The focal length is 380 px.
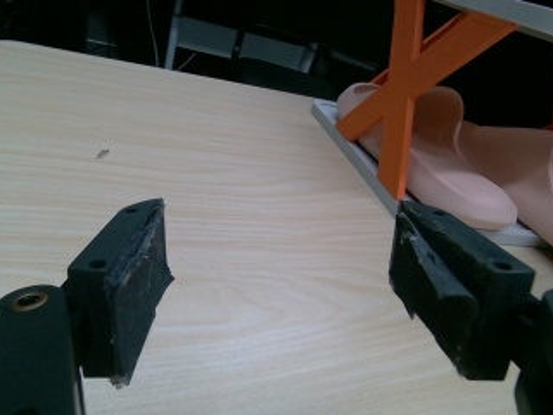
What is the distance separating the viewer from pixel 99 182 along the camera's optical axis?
0.246 m

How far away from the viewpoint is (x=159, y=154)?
0.978ft

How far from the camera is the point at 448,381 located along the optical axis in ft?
0.683

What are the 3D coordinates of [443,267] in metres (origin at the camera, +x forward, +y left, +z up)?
(0.084, -0.036, -0.013)

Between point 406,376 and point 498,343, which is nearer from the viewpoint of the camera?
point 498,343

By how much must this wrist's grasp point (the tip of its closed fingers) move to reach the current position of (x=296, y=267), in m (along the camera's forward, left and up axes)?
(0.128, -0.011, -0.031)

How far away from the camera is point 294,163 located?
1.182 ft

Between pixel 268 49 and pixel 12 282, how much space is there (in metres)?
1.946

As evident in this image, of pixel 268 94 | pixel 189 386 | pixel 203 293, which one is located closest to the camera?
pixel 189 386

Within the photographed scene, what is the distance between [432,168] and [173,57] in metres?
1.875

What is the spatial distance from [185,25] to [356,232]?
1.916 m

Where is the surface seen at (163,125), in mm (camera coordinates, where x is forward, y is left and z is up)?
(339, 105, 76)

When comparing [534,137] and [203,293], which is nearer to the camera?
[203,293]

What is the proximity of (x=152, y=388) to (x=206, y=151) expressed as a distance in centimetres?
21.3

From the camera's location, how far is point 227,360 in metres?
0.174

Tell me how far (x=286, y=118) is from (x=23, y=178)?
0.968ft

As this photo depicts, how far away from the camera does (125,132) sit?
309 millimetres

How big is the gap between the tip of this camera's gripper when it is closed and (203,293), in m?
0.104

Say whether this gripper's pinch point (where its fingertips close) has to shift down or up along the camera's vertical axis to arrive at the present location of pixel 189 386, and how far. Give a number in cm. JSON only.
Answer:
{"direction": "down", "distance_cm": 6.9}

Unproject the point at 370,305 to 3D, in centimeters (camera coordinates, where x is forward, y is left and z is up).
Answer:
(23.6, -5.8, -6.0)

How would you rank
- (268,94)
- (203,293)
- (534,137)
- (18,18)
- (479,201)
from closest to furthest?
1. (203,293)
2. (479,201)
3. (534,137)
4. (268,94)
5. (18,18)

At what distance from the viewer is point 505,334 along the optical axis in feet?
0.239

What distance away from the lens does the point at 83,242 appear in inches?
7.91

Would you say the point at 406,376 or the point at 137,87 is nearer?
the point at 406,376

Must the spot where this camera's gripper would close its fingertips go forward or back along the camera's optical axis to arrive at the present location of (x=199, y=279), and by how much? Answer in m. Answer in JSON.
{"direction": "forward", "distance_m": 0.094}

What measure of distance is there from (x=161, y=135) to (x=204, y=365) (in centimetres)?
21.6

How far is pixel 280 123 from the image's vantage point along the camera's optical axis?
0.430 metres
